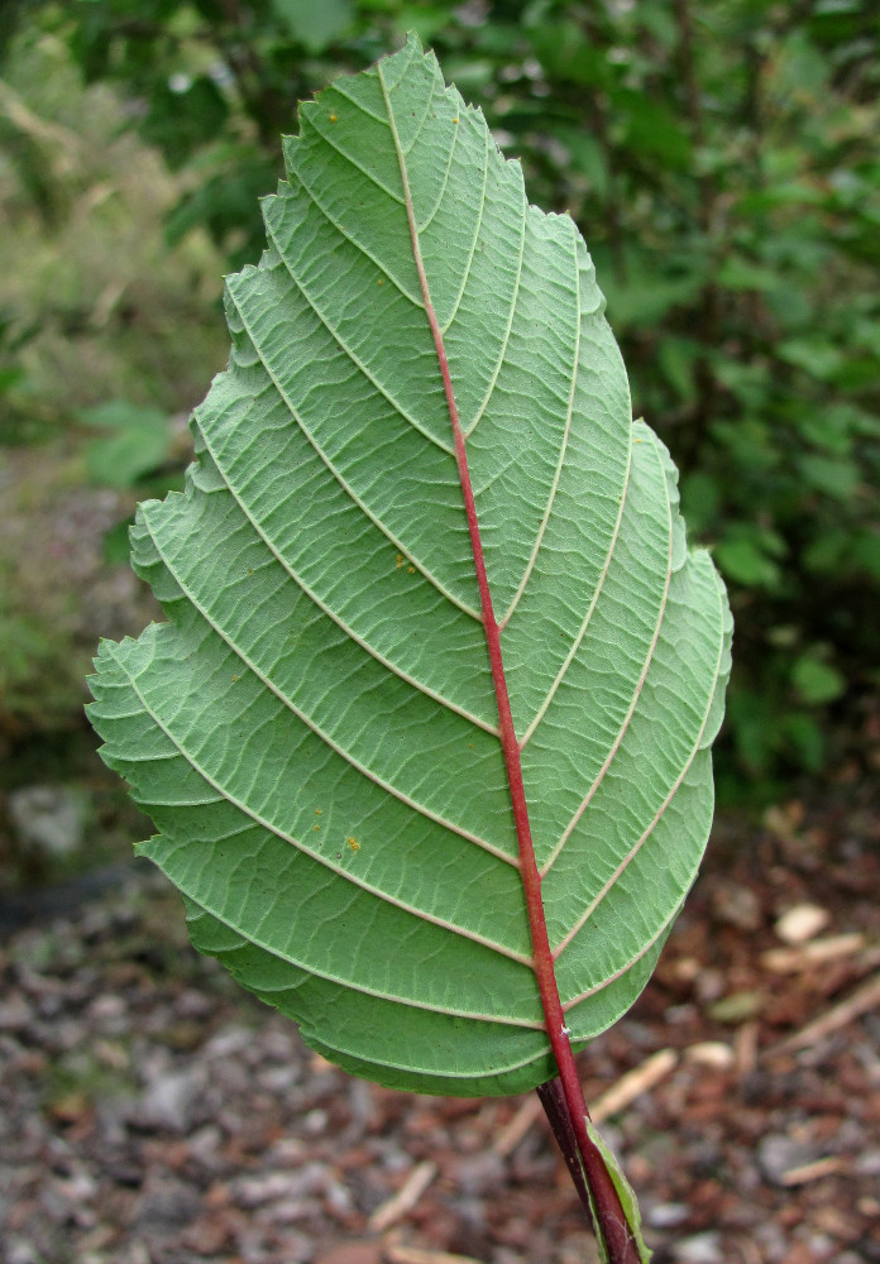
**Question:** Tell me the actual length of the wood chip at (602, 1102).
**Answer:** About 5.9 centimeters, I think.

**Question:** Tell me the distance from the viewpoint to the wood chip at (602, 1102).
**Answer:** Close to 43.1 centimeters.

